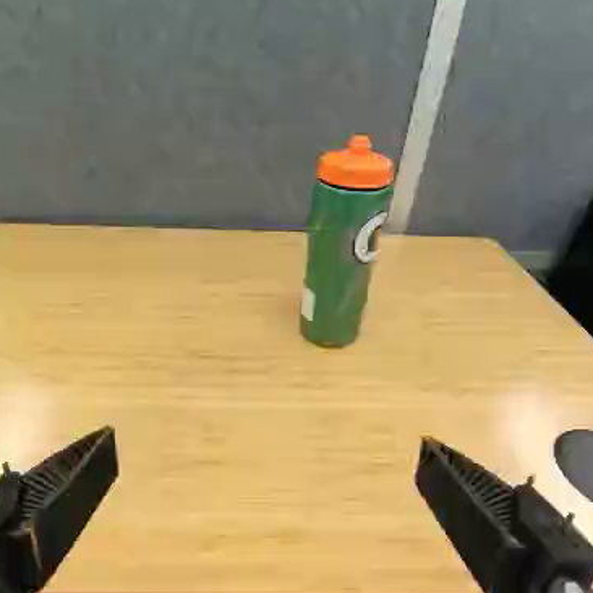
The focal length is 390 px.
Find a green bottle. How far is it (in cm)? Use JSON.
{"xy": [354, 187], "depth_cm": 35.2}
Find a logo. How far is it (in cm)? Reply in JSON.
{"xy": [365, 243], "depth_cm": 38.5}
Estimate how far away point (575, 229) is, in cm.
74.1
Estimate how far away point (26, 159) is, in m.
0.666
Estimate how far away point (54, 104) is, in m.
0.614
